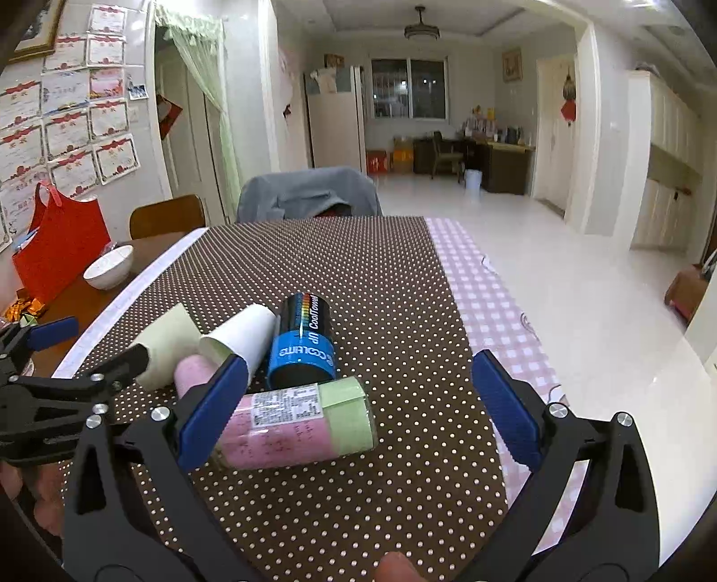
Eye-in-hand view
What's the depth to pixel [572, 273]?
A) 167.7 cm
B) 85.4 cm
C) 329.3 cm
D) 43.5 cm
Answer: A
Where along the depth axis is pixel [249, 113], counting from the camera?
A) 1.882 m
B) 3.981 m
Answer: A
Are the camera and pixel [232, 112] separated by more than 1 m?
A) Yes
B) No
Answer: A
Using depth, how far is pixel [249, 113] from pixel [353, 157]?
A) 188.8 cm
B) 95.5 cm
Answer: A
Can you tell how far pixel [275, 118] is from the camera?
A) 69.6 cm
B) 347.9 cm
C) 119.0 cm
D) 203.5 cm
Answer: D
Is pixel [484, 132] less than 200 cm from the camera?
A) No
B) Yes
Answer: A
